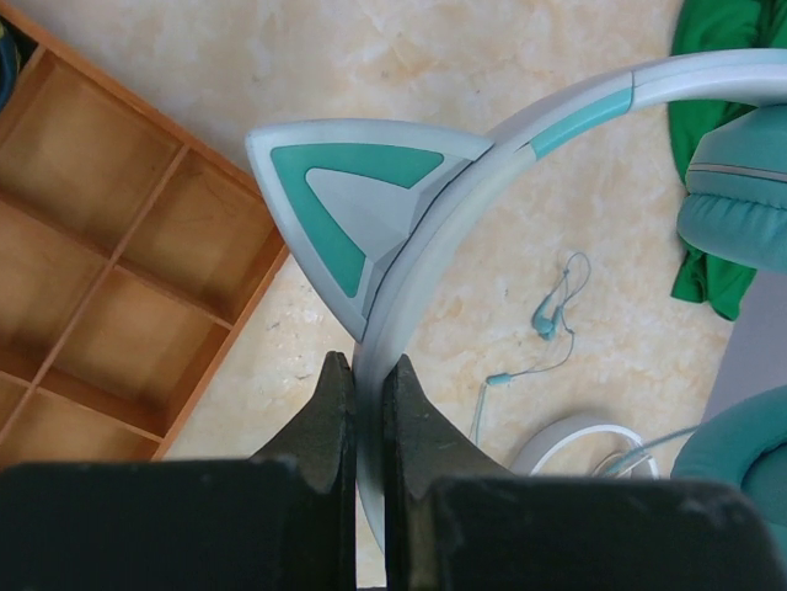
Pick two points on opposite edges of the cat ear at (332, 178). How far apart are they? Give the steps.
True size ≈ 3.9 cm
Edge pixels: (259, 129), (411, 232)
Apparent size = √((411 - 259)² + (232 - 129)²) = 184 px
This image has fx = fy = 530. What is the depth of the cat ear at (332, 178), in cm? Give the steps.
Depth = focal length × true size / apparent size = 530 × 3.9 / 184 = 11.2 cm
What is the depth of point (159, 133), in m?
0.34
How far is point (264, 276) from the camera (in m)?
0.35
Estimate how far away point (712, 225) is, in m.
0.13
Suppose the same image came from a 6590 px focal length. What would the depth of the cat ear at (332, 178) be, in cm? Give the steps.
Depth = focal length × true size / apparent size = 6590 × 3.9 / 184 = 139.7 cm
